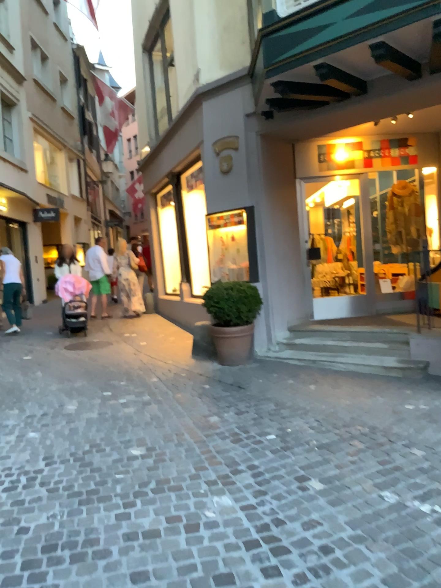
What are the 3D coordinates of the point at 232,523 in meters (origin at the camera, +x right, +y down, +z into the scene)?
(0.06, 1.17, 2.44)

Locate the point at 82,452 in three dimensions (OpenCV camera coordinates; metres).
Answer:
(-0.95, 1.14, 3.40)

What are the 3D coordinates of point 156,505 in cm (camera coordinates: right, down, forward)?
(-34, 117, 265)

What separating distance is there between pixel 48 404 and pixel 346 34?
13.9 ft

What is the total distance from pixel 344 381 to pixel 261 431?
5.42 feet

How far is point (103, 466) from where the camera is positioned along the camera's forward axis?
10.4 feet

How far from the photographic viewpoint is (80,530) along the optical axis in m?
2.45

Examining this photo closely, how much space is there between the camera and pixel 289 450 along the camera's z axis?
3289 mm

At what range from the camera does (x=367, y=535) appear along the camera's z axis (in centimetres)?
229

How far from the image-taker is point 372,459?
309 cm

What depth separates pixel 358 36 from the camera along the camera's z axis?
4211 mm

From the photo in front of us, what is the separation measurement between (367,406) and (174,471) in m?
1.85

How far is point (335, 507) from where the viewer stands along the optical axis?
2.54 m

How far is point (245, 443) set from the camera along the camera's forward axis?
11.3 feet

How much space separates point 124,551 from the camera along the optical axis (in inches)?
88.8
